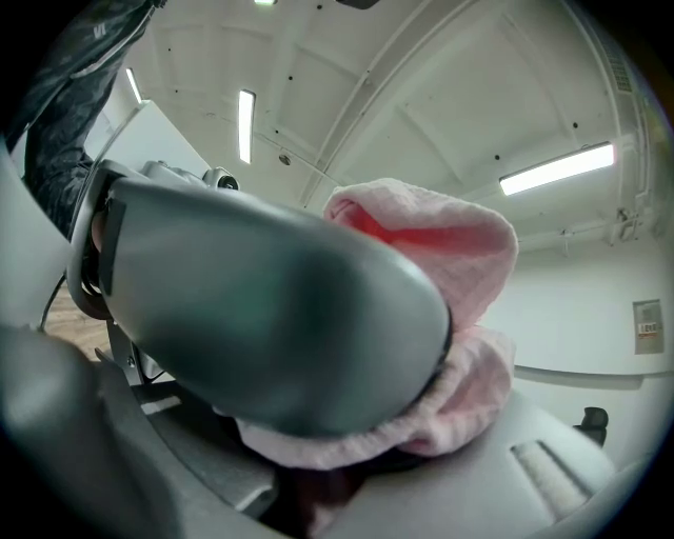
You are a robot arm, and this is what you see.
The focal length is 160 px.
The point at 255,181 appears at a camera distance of 2.97 metres.
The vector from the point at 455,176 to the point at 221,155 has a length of 4.41 metres.
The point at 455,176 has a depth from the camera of 1.60 metres.
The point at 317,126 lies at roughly 1.83 metres from the camera.
